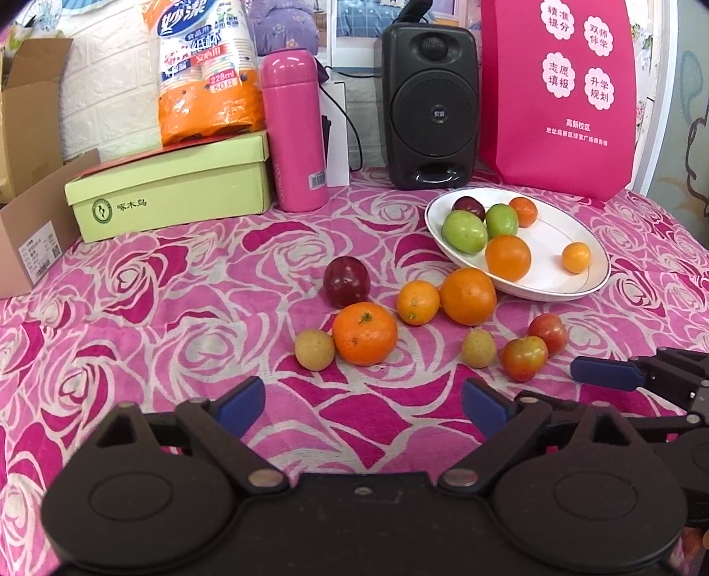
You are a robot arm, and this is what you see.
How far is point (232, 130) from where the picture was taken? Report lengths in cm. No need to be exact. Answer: 33
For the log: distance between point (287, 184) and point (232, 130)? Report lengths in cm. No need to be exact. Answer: 10
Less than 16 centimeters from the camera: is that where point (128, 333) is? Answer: No
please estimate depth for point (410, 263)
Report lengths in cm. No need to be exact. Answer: 29
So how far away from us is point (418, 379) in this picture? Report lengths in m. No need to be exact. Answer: 0.20
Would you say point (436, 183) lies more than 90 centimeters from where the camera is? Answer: No
